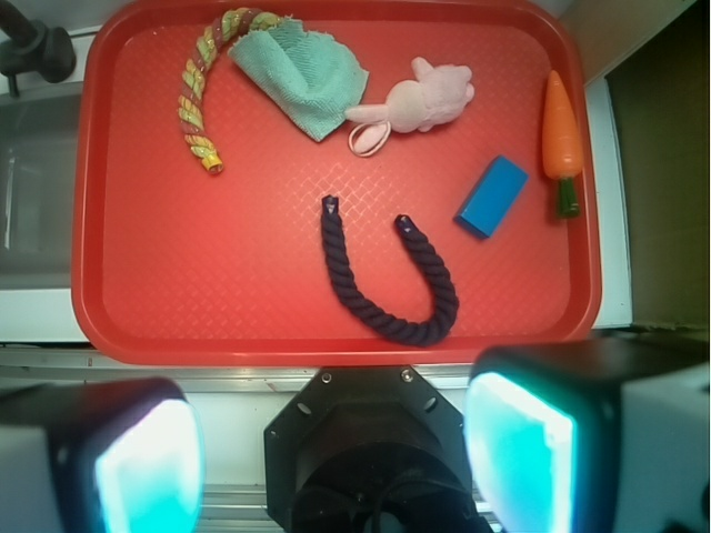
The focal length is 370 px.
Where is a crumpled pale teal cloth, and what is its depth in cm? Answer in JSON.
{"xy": [306, 69], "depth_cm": 26.9}
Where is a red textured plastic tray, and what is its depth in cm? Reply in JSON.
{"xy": [168, 278], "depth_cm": 28.5}
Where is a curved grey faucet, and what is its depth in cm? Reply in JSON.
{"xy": [32, 44], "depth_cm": 26.2}
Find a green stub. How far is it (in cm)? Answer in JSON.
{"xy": [568, 200], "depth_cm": 26.9}
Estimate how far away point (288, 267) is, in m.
0.29
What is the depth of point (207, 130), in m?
0.29
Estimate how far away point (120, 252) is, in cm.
28.6
